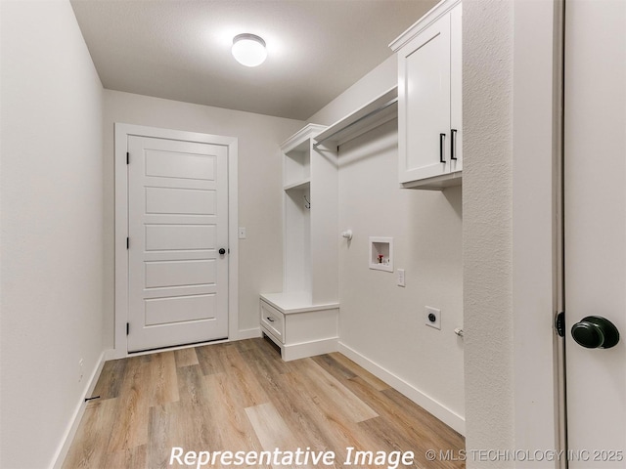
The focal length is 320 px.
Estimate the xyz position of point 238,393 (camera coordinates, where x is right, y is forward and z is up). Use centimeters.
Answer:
(-53, 224, -112)

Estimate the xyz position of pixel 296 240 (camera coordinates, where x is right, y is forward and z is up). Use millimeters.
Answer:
(-184, 3619, -72)

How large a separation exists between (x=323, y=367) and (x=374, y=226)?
1.25 metres

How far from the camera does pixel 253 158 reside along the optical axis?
136 inches

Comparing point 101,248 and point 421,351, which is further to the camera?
point 101,248

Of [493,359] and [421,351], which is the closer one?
[493,359]

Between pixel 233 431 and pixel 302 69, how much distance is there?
258 centimetres

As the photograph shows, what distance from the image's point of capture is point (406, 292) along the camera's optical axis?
2230mm

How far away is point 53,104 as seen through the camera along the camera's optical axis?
1.53m

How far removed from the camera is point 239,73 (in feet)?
8.50

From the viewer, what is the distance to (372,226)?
256cm

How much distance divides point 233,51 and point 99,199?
1.68m

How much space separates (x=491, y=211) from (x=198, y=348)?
120 inches

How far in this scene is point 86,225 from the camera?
7.30 feet

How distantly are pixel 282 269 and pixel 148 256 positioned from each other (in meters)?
1.36

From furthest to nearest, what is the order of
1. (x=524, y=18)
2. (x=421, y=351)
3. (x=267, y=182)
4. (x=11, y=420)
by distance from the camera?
(x=267, y=182)
(x=421, y=351)
(x=11, y=420)
(x=524, y=18)

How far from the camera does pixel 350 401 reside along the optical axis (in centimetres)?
212

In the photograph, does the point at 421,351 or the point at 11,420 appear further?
the point at 421,351

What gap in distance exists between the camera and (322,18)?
1.94 metres

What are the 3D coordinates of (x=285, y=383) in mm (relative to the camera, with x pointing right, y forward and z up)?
(-208, 2373, -1113)

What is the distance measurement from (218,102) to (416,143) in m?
2.23

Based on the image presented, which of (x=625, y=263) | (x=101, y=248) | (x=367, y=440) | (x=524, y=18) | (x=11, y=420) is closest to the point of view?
(x=625, y=263)

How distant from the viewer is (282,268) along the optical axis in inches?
142
